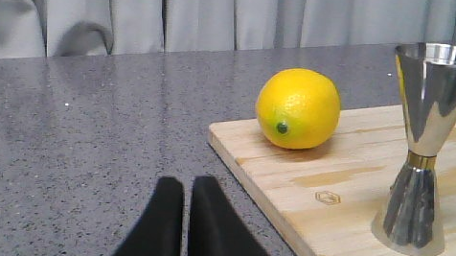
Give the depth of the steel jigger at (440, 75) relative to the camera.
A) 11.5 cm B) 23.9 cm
B) 23.9 cm
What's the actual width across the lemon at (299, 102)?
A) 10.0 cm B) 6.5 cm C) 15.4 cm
B) 6.5 cm
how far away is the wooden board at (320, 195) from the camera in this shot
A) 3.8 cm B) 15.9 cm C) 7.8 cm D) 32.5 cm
D) 32.5 cm
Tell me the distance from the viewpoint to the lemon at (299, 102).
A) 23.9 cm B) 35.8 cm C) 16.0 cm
B) 35.8 cm
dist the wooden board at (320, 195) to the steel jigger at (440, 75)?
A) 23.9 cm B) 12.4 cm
B) 12.4 cm
